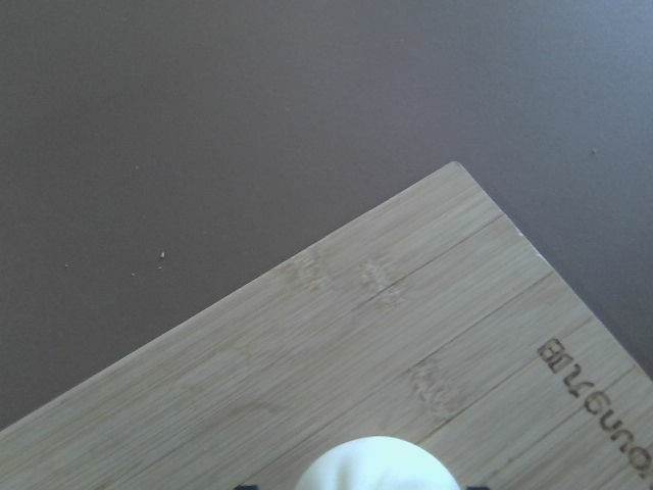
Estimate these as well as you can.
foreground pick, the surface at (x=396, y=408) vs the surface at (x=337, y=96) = the surface at (x=396, y=408)
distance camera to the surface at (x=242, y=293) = 19.6 cm
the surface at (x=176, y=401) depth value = 17.9 cm
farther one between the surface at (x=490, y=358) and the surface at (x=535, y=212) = the surface at (x=535, y=212)
